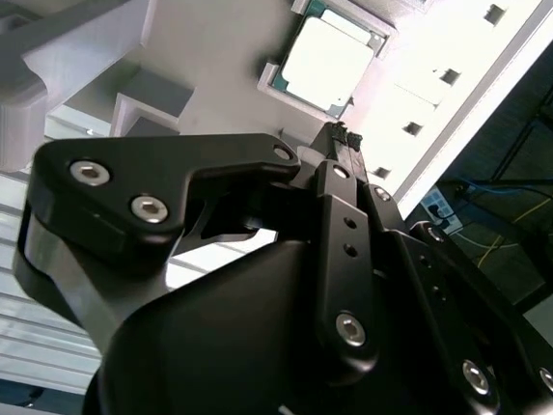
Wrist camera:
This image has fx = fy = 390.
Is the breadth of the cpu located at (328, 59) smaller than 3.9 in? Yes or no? yes
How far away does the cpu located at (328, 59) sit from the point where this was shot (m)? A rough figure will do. 0.21 m
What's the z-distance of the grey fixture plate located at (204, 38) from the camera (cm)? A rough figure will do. 22 cm
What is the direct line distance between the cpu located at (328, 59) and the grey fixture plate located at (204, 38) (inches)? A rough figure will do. 3 in
